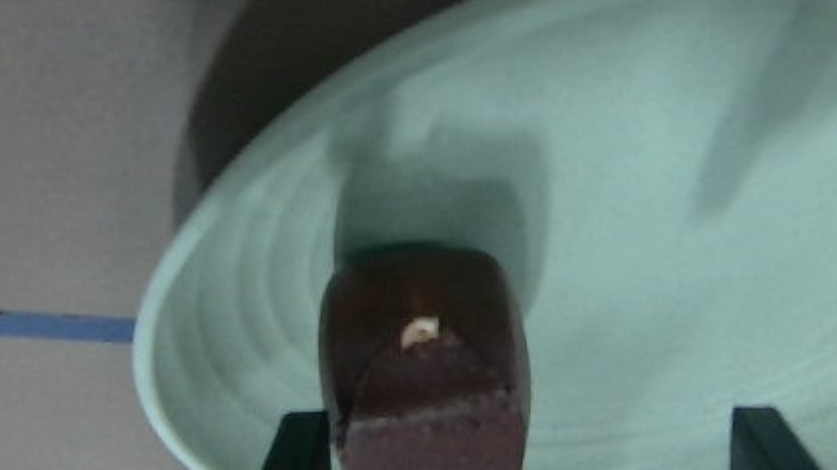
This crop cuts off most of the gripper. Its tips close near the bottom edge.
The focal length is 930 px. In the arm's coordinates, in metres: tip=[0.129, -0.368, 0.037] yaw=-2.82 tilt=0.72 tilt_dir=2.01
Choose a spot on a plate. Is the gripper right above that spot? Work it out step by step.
Plate: pixel (763, 167)
Going straight down, the gripper lands at: (527, 453)
Error right in the image: about 0.050 m
Error up in the image: about 0.022 m
Image right, in the arm's axes = (cos(yaw), sin(yaw)) = (cos(-2.82), sin(-2.82)) = (-0.949, -0.316)
Image up, in the arm's axes = (-sin(yaw), cos(yaw)) = (0.316, -0.949)
Move = error right * image right + error up * image up = 0.050 * (-0.949, -0.316) + 0.022 * (0.316, -0.949) = (-0.040, -0.037) m
Target = tip + move = (0.129, -0.368) + (-0.040, -0.037) = (0.089, -0.405) m
Distance to move = sqrt((-0.040)^2 + (-0.037)^2) = 0.054 m
Lined up (within 0.02 m)? 0.054 >= 0.02, so no
